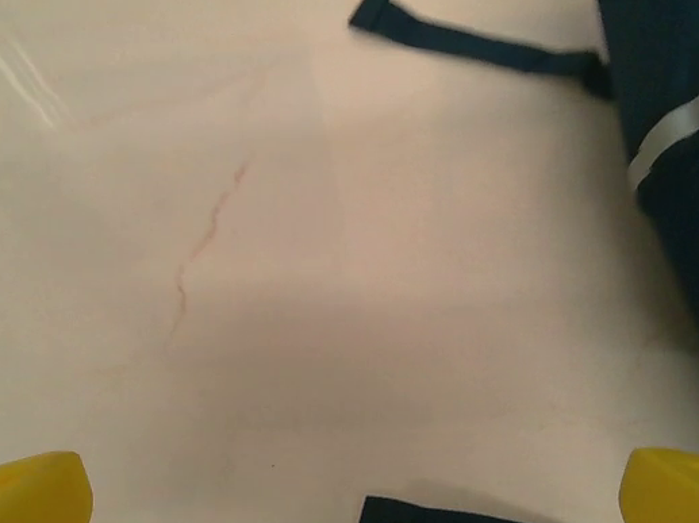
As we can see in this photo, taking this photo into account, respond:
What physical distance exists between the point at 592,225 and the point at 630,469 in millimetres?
148

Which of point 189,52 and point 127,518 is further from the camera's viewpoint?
point 189,52

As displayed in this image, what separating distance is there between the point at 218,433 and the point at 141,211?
0.384ft

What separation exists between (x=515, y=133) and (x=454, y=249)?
0.071m

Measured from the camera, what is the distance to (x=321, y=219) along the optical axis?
0.774 feet

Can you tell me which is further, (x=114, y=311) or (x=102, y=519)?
(x=114, y=311)

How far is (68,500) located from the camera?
0.087m

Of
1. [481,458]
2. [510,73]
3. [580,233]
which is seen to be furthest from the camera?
[510,73]

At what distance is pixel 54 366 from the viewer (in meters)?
0.214

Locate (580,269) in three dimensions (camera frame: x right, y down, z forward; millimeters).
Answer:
(91, 3, 209)

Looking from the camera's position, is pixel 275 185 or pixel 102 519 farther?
pixel 275 185

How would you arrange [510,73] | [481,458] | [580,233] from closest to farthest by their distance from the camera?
[481,458]
[580,233]
[510,73]

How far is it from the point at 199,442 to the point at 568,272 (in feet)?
0.508

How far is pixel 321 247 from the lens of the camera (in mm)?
228

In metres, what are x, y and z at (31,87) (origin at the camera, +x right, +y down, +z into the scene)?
(-0.188, -0.103, 0.313)

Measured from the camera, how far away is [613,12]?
19.8 centimetres

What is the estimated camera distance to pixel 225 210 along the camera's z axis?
24.5 centimetres

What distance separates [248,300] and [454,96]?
144mm

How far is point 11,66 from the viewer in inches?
12.89

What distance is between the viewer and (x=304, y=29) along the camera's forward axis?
0.309 metres

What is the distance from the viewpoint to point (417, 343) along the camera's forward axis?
7.91 inches

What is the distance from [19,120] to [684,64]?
31.9 centimetres

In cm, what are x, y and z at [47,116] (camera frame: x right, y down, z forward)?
(-16.9, -8.1, 29.7)
